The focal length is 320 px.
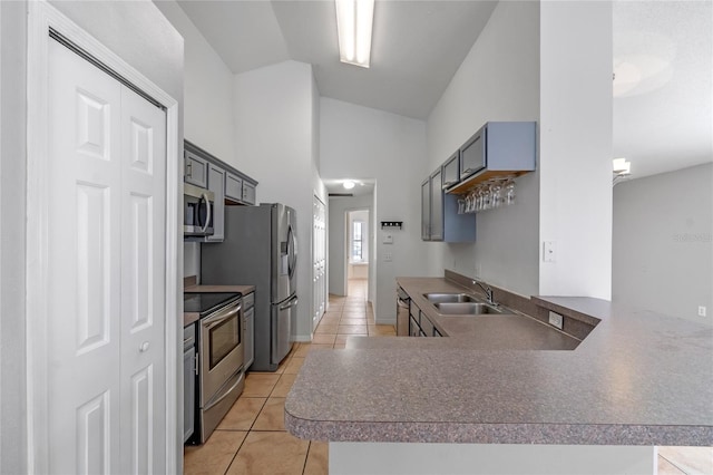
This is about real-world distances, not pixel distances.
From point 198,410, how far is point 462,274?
2.71 metres

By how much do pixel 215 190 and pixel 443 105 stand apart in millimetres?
3099

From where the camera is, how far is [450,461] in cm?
87

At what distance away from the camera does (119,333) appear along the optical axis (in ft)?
4.22

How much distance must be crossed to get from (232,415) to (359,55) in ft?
12.9

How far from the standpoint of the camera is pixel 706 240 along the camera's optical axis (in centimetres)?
487

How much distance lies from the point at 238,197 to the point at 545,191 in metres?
3.00

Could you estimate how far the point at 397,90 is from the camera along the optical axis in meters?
4.56

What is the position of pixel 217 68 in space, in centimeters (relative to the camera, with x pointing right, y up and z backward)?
(-167, 203, -384)

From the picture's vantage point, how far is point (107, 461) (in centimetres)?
124

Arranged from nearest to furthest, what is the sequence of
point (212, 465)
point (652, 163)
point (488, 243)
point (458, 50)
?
1. point (212, 465)
2. point (488, 243)
3. point (458, 50)
4. point (652, 163)

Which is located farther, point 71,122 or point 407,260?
point 407,260

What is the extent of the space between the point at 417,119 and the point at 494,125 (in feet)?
11.8

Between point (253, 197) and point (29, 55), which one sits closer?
point (29, 55)

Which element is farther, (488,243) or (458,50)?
(458,50)

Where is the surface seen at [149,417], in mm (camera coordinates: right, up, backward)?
(-956, -833, -1479)

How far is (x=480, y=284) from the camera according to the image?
9.34 feet

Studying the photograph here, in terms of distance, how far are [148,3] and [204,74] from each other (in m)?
2.26

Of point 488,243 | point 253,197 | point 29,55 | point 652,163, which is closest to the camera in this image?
point 29,55

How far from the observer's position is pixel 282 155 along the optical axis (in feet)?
14.3

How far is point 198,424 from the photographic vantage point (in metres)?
2.20

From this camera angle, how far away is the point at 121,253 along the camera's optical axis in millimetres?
1304

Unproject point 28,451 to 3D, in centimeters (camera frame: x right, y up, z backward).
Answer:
(-97, -63, -95)
